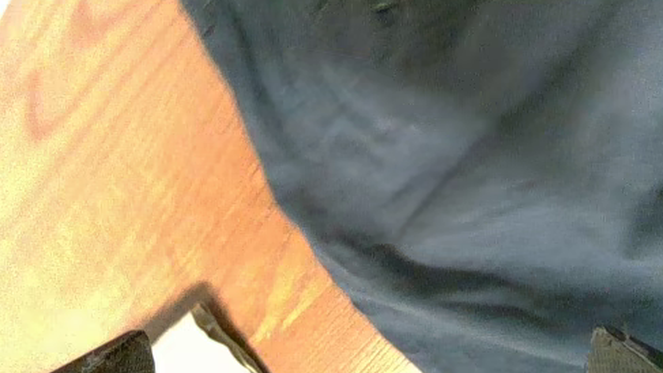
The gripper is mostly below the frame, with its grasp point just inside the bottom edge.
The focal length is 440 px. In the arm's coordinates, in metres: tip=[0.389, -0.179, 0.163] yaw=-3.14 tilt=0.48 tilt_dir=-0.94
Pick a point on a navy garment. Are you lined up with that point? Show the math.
Navy garment: at (526, 121)
Going straight down, the gripper lands at: (441, 268)
Gap right in the image ≈ 0.035 m
Gap up in the image ≈ 0.064 m
Image right, in the arm's axes = (cos(yaw), sin(yaw)) = (cos(-3.14), sin(-3.14)) = (-1.000, -0.002)
Image up, in the arm's axes = (-sin(yaw), cos(yaw)) = (0.002, -1.000)
Move = gap right × image right + gap up × image up = 0.035 × (-1.000, -0.002) + 0.064 × (0.002, -1.000) = (-0.035, -0.064) m
Target = tip + move = (0.389, -0.179) + (-0.035, -0.064) = (0.354, -0.243) m
Distance to move = √((-0.035)² + (-0.064)²) = 0.073 m
Lined up (within 0.02 m)? 0.073 ≥ 0.02, so no
